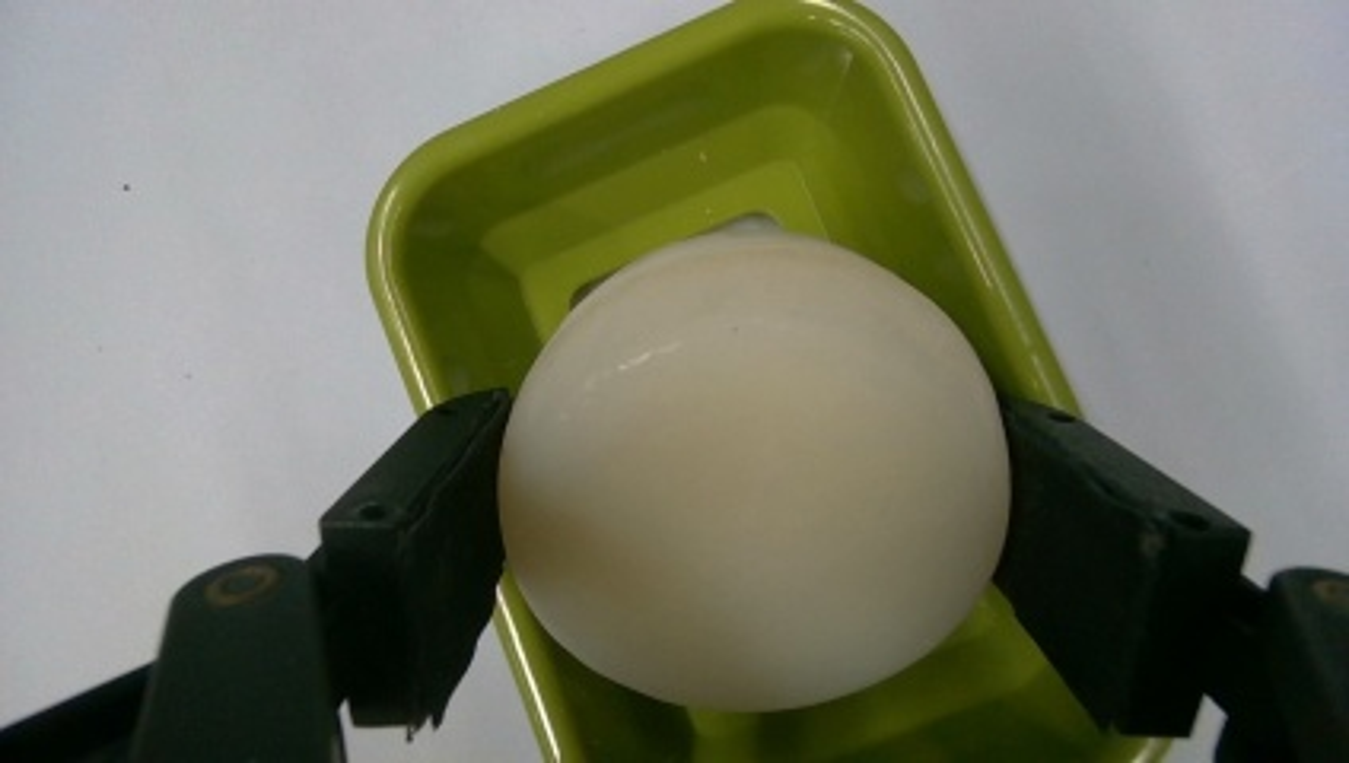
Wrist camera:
the round cream-white soap bar grip opening - 2.3 inches
distance camera to the round cream-white soap bar - 2.9 inches
